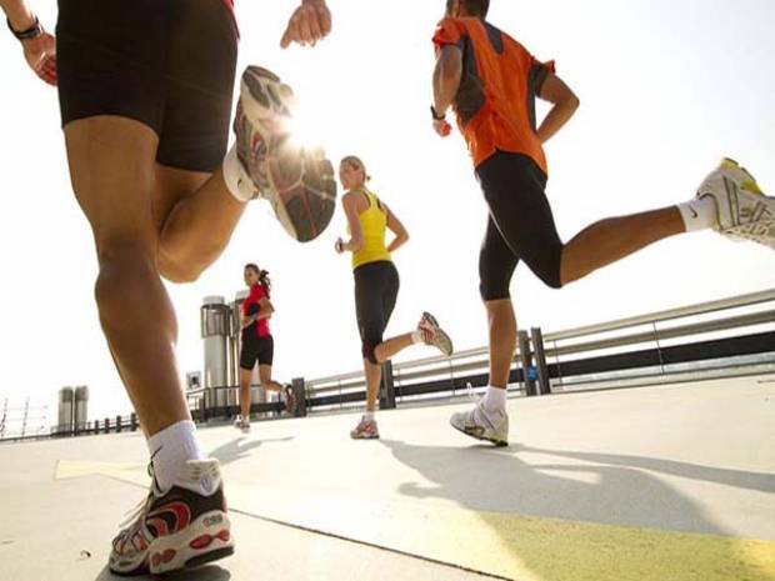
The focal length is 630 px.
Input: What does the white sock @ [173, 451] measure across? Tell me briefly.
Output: The white sock @ [173, 451] measures 0.11 m across.
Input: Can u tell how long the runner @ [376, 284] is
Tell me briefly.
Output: Measured end to end, the runner @ [376, 284] is approximately 1.58 m.
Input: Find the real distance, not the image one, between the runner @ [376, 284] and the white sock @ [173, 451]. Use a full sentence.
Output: Between the runner @ [376, 284] and the white sock @ [173, 451], the distance is 2.47 m.
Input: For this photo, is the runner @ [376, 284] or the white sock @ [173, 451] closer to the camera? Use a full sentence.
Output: Comparing the runner @ [376, 284] and the white sock @ [173, 451], the smaller distance from the camera belongs to the white sock.
